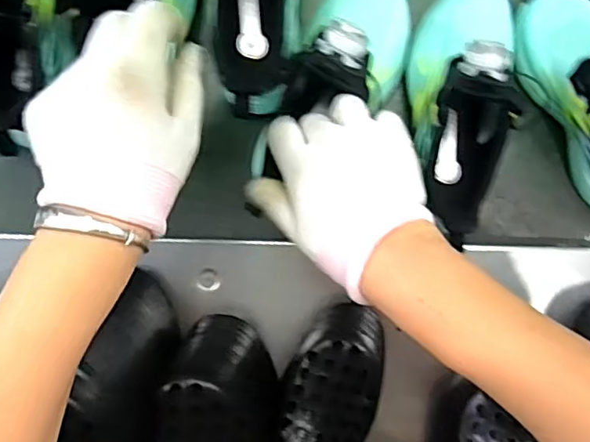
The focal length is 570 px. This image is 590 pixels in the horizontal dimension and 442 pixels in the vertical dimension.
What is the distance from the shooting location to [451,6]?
16.97 inches

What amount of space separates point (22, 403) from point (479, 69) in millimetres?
316

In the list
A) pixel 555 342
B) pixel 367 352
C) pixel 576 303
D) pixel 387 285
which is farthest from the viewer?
pixel 576 303

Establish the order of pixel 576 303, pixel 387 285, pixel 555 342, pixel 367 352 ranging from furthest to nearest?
pixel 576 303 > pixel 367 352 > pixel 387 285 > pixel 555 342

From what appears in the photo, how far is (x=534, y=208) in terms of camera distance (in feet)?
1.58

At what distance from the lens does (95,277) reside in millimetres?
293

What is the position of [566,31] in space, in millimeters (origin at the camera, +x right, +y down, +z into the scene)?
(205, -142, 409)

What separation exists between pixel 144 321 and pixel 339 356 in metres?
0.17

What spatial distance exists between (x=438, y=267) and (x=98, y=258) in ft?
0.57

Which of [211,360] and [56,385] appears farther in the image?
[211,360]

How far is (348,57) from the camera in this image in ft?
1.20

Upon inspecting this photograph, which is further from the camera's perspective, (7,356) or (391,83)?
(391,83)

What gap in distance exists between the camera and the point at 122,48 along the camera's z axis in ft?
0.98

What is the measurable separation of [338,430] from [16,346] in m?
0.24

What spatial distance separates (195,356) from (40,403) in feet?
0.51

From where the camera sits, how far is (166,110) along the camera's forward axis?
31.3 cm

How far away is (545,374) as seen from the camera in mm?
269

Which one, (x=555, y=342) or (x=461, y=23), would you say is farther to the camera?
(x=461, y=23)

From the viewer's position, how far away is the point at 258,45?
458 mm

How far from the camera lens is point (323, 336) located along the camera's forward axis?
43.3cm

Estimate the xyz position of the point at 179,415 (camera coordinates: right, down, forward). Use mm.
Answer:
(-75, 131, 396)

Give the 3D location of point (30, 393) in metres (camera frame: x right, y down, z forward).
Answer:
(-0.119, 0.079, 0.279)

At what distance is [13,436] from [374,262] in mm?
188
